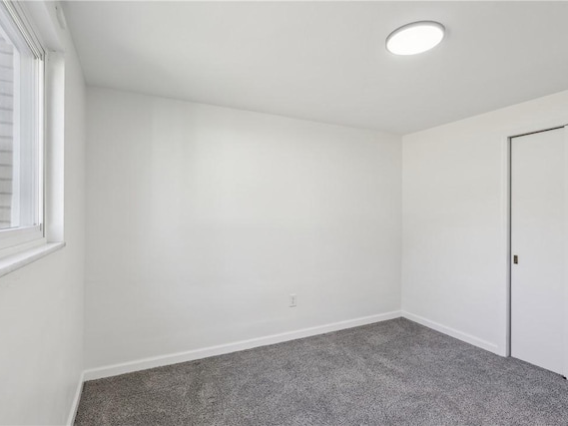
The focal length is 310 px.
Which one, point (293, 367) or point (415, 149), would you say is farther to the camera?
point (415, 149)

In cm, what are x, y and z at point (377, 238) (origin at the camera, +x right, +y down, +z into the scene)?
(118, 33, 383)

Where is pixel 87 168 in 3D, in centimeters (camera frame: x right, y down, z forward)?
(-157, -36, 246)

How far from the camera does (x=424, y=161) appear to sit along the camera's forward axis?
12.2 feet

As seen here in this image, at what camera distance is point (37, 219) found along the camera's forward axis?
1.48m

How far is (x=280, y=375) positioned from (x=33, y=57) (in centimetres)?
263

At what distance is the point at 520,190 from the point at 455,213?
0.65m

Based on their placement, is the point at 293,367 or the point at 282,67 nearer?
the point at 282,67

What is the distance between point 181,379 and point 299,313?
1342mm

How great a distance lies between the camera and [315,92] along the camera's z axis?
2.58m

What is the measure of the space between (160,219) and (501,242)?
322 centimetres

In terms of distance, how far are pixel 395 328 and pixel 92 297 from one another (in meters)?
3.13

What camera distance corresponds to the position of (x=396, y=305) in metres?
3.97

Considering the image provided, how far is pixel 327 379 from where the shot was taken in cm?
249

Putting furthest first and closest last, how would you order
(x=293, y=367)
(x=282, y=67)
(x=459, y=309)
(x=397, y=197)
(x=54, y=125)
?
(x=397, y=197)
(x=459, y=309)
(x=293, y=367)
(x=282, y=67)
(x=54, y=125)

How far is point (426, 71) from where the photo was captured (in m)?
2.18

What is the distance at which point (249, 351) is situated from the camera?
2996mm

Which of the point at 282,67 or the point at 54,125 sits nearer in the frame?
the point at 54,125

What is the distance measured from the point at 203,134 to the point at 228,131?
25 cm

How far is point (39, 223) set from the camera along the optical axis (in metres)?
1.48

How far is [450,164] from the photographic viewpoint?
3409 mm

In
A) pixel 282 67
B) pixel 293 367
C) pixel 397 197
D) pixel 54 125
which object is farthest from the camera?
pixel 397 197

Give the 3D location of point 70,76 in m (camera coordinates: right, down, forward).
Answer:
(-1.22, -0.78, 1.77)
